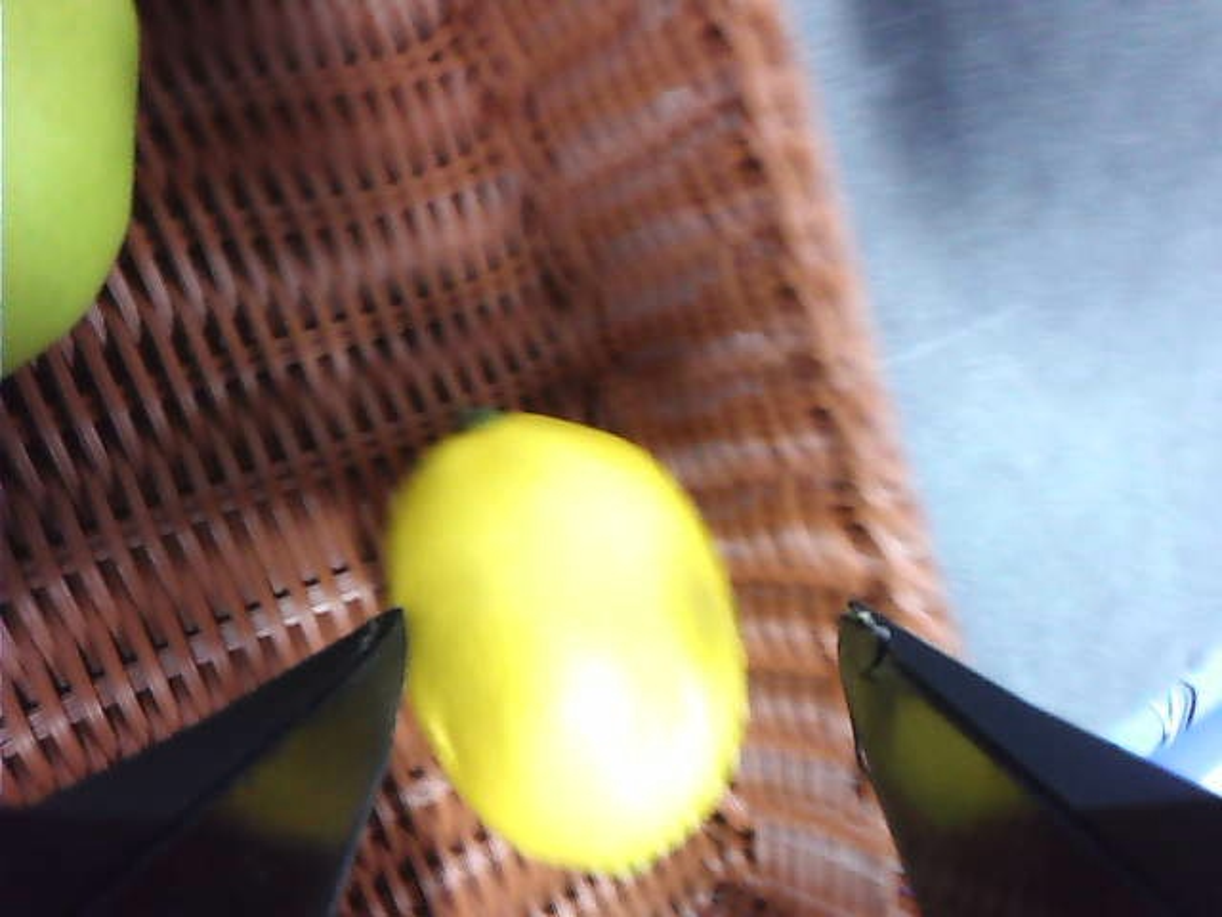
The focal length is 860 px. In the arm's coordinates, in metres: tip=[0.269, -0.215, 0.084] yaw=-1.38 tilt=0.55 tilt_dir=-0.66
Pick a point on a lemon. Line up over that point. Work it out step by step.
Lemon: at (571, 642)
Where the gripper would land: (613, 657)
Gap right in the image ≈ -0.006 m
Gap up in the image ≈ 0.003 m
Image right, in the arm's axes = (cos(yaw), sin(yaw)) = (cos(-1.38), sin(-1.38)) = (0.190, -0.982)
Image up, in the arm's axes = (-sin(yaw), cos(yaw)) = (0.982, 0.190)
Move = gap right × image right + gap up × image up = -0.006 × (0.190, -0.982) + 0.003 × (0.982, 0.190) = (0.002, 0.006) m
Goal = tip + move = (0.269, -0.215) + (0.002, 0.006) = (0.271, -0.209) m
Length of the move = √(0.002² + 0.006²) = 0.006 m
Already lined up (within 0.02 m)? 0.006 < 0.02, so yes
